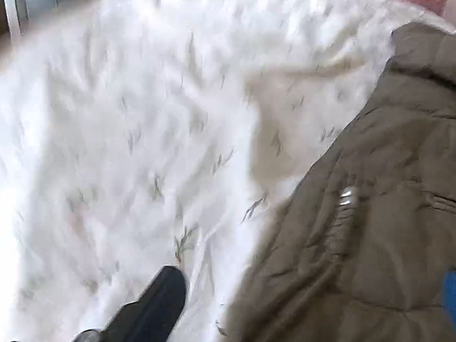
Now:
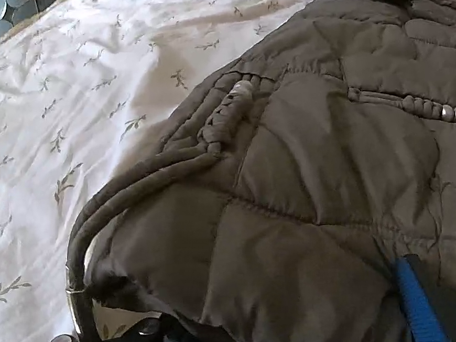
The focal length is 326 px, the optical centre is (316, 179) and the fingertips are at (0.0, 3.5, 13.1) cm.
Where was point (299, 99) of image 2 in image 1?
[392, 209]
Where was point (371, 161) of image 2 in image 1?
[442, 264]
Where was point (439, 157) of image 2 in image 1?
out of view
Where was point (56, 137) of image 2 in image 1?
[154, 179]
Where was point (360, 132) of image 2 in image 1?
[435, 241]
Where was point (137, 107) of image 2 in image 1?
[253, 181]
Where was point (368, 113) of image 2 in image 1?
[438, 221]
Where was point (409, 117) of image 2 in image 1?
out of view
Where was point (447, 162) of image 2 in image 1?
out of view
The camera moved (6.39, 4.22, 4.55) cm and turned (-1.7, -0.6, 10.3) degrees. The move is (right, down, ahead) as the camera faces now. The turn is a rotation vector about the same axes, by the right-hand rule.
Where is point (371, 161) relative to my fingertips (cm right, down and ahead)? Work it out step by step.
Match in image 1: (442, 264)
Lens distortion: too large to triangulate
Depth by eye: about 13.8 cm
Right of the camera = (x - centre x) * depth / focal length = (371 - 316) * 13.8 / 326 = 2.3 cm
Down from the camera = (y - centre y) * depth / focal length = (161 - 179) * 13.8 / 326 = -0.8 cm
From the fingertips = (right, down, depth) - fingertips = (2.3, -0.8, 13.8) - (0.0, 3.5, 13.1) = (2.3, -4.3, 0.7) cm
Between the fingers? no
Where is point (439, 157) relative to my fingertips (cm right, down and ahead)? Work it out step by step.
Match in image 1: out of view, so can't triangulate
Depth by eye: about 15.0 cm
Right of the camera: about 6.0 cm
Down from the camera: about -1.1 cm
From the fingertips = (right, down, depth) - fingertips = (6.0, -1.1, 15.0) - (0.0, 3.5, 13.1) = (6.0, -4.6, 1.9) cm
Between the fingers? no
